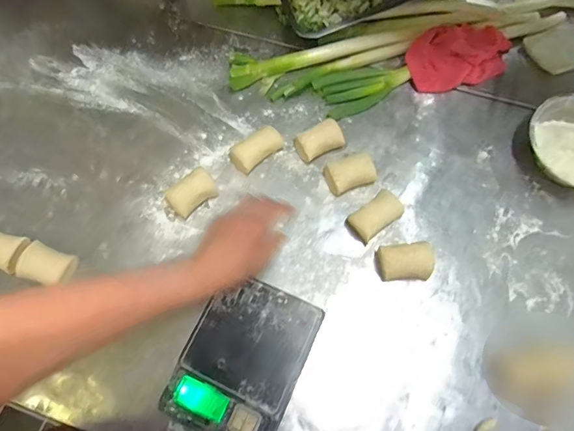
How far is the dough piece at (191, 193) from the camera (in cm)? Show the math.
Opposite edges: (170, 208), (212, 177)
Actual span ≈ 8.0 cm
Span in pixels = √((212 − 170)² + (208 − 177)²) = 52 px
Focal length ≈ 400 px
Depth = focal length × actual span / span in pixels = 400 × 8.0 / 52 = 61.5 cm
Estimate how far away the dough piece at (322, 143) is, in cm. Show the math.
Opposite edges: (296, 150), (341, 129)
Actual span ≈ 8.2 cm
Span in pixels = √((341 − 296)² + (150 − 129)²) = 50 px
Depth = focal length × actual span / span in pixels = 400 × 8.2 / 50 = 65.6 cm
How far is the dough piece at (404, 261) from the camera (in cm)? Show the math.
Opposite edges: (375, 262), (435, 260)
Actual span ≈ 8.7 cm
Span in pixels = √((435 − 375)² + (262 − 260)²) = 60 px
Depth = focal length × actual span / span in pixels = 400 × 8.7 / 60 = 58.0 cm
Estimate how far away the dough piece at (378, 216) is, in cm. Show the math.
Opposite edges: (354, 233), (397, 198)
Actual span ≈ 8.5 cm
Span in pixels = √((397 − 354)² + (233 − 198)²) = 55 px
Depth = focal length × actual span / span in pixels = 400 × 8.5 / 55 = 61.8 cm
